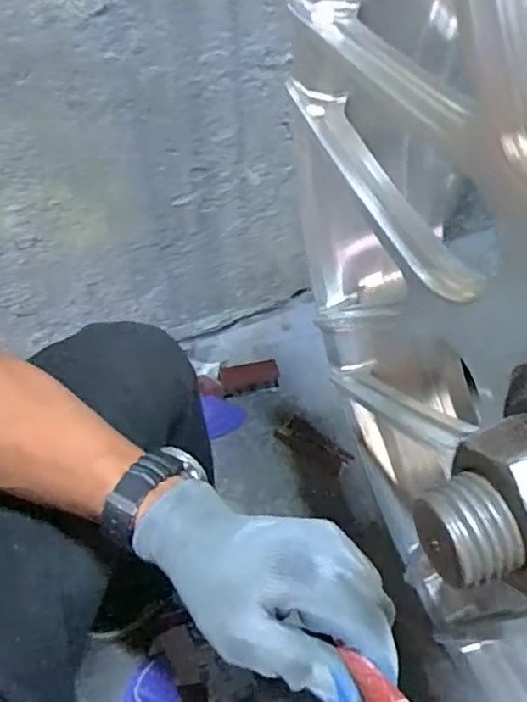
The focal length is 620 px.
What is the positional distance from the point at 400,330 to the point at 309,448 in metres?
0.505

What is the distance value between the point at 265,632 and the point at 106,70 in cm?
51.6

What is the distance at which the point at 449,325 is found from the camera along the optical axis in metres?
0.434

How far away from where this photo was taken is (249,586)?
318 millimetres

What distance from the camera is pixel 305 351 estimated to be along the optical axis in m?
1.009

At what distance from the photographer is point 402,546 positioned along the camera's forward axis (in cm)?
44.5

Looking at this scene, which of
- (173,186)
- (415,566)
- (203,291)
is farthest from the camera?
(203,291)

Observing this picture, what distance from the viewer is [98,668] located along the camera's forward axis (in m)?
0.760

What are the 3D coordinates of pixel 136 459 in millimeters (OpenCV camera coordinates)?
(-81, 69, 395)

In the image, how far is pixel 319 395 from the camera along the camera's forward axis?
957 mm

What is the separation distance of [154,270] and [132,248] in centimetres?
5.4

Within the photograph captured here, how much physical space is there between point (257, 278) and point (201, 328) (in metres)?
0.120

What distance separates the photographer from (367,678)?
28.5 centimetres

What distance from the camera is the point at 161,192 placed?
2.421 feet

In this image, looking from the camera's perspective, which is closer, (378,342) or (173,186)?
(378,342)

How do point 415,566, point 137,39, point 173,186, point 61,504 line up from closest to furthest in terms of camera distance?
point 61,504 → point 415,566 → point 137,39 → point 173,186

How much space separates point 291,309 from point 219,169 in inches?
13.21

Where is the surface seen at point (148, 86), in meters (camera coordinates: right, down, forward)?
(-0.111, -0.255, 0.623)

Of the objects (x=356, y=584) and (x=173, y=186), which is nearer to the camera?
(x=356, y=584)

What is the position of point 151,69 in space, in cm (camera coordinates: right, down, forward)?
(-10.5, -26.6, 61.2)

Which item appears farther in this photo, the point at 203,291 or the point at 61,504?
the point at 203,291

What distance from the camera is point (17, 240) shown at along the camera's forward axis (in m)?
0.710

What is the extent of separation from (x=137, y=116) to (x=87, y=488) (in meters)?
0.414
